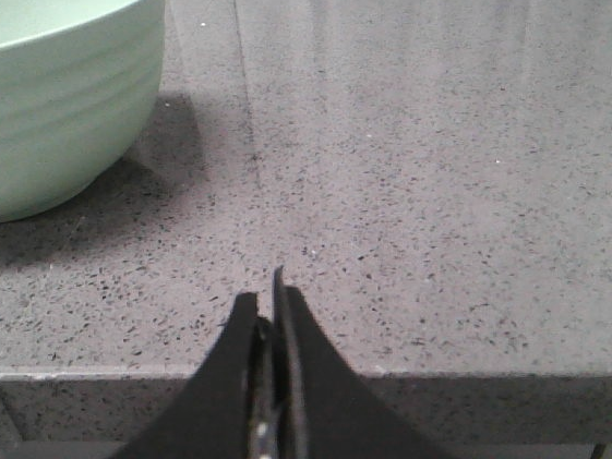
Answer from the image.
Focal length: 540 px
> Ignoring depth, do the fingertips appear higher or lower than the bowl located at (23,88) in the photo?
Lower
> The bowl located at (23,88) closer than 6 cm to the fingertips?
No
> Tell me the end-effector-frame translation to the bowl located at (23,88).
9.1 cm left / 3.4 cm up / 10.1 cm forward
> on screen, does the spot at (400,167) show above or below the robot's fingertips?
Above
